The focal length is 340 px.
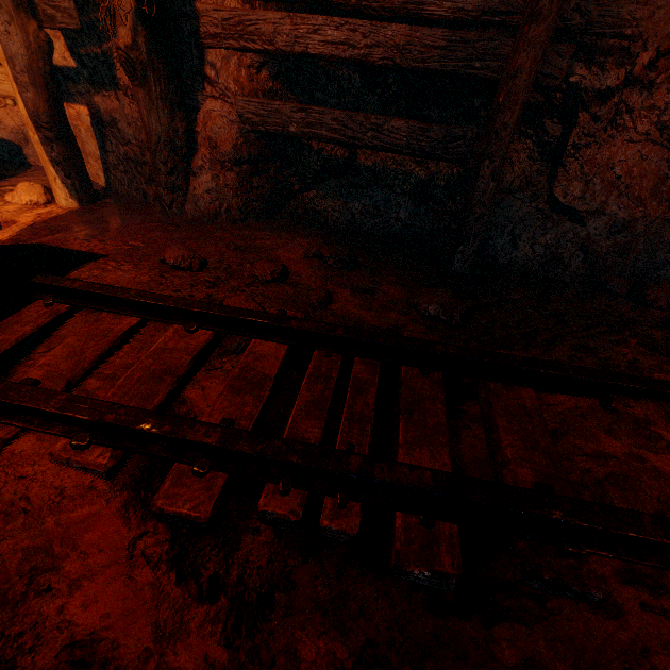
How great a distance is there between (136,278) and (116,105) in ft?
7.64

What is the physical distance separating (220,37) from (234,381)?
2.70 meters

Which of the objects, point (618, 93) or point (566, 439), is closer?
point (566, 439)

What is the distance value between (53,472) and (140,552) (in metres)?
0.43

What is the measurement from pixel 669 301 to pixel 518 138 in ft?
5.97

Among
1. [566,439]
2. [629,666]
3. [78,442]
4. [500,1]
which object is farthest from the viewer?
[500,1]

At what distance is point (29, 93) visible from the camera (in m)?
2.77

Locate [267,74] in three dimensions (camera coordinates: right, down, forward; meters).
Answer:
(-0.55, -2.10, 2.77)

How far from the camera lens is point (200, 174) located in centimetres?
301

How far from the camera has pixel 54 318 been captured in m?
1.77

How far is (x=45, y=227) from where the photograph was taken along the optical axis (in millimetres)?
3003

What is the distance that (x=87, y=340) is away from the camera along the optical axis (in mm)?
1633

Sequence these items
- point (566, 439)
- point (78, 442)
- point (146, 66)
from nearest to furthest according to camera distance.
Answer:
point (78, 442), point (566, 439), point (146, 66)

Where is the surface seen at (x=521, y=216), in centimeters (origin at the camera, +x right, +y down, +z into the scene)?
(166, -105, 304)

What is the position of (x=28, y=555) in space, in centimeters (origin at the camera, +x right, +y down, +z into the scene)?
(-86, 62, 95)

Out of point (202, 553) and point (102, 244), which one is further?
point (102, 244)

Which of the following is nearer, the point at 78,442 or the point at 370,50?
the point at 78,442

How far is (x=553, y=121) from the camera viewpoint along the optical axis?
2.72m

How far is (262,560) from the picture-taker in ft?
3.59

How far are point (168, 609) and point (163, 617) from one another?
20 millimetres

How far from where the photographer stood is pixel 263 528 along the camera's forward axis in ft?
3.93

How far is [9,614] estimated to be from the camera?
0.85 meters

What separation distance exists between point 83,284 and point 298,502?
167 centimetres
